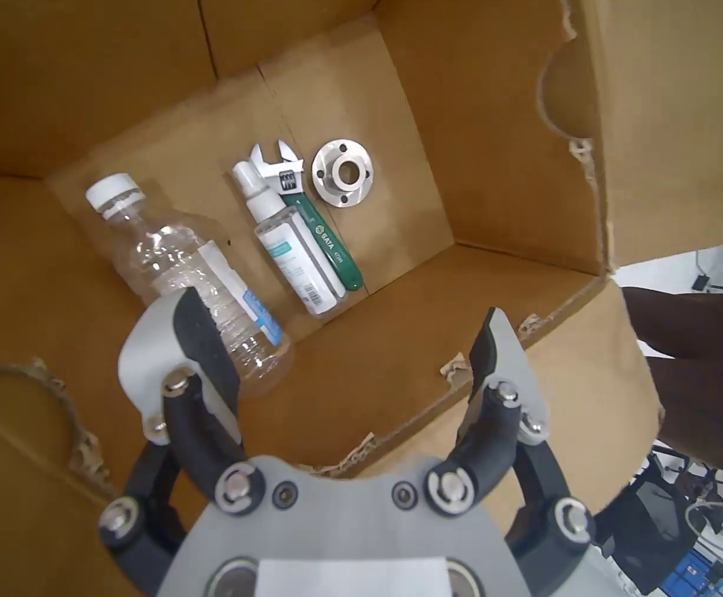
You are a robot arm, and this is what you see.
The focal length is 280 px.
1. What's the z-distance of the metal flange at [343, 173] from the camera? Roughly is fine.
approx. 25 cm
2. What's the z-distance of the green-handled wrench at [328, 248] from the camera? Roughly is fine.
approx. 25 cm
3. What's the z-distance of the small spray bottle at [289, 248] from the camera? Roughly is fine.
approx. 22 cm
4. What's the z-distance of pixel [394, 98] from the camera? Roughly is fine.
approx. 25 cm
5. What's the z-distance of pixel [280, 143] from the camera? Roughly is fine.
approx. 22 cm
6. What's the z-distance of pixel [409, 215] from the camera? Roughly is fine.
approx. 29 cm
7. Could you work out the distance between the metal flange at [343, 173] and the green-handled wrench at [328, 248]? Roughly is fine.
approx. 7 cm
